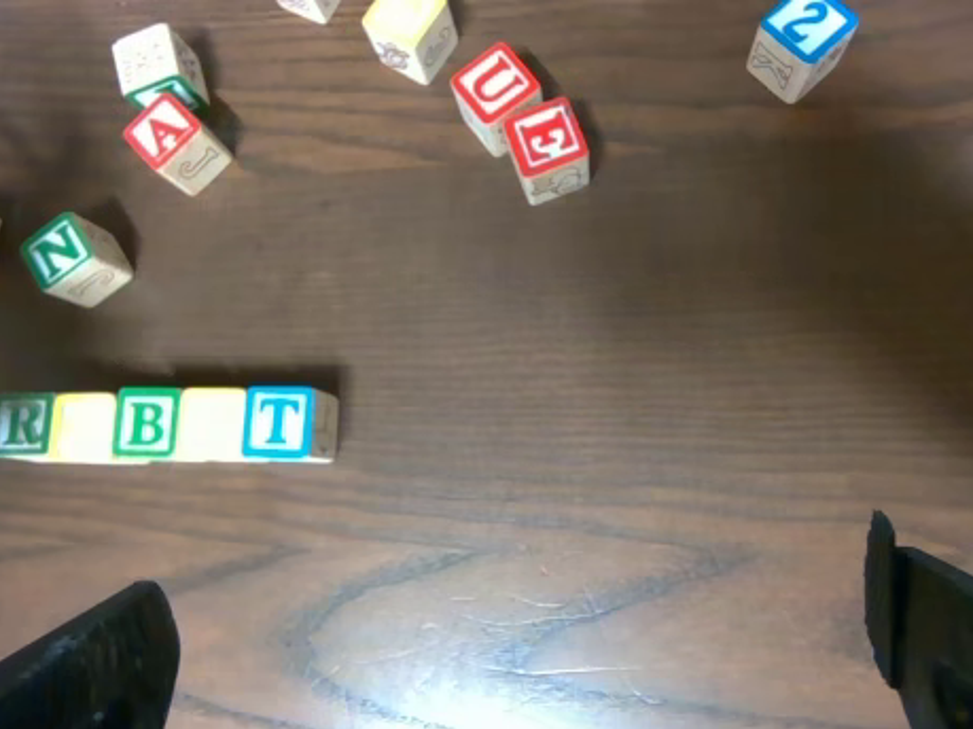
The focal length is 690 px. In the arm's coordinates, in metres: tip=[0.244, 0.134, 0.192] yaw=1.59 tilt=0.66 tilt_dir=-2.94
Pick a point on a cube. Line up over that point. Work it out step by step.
Cube: at (75, 255)
Going straight down, the gripper lands at: (574, 567)
Error right in the image: about -0.223 m
Error up in the image: about 0.134 m
Image right, in the arm's axes = (cos(yaw), sin(yaw)) = (cos(1.59), sin(1.59)) = (-0.019, 1.000)
Image up, in the arm's axes = (-sin(yaw), cos(yaw)) = (-1.000, -0.019)
Move = error right * image right + error up * image up = -0.223 * (-0.019, 1.000) + 0.134 * (-1.000, -0.019) = (-0.130, -0.226) m
Goal = tip + move = (0.244, 0.134) + (-0.130, -0.226) = (0.114, -0.092) m
Length of the move = sqrt((-0.130)^2 + (-0.226)^2) = 0.261 m
Lined up before moving (within 0.02 m)? 0.261 >= 0.02, so no
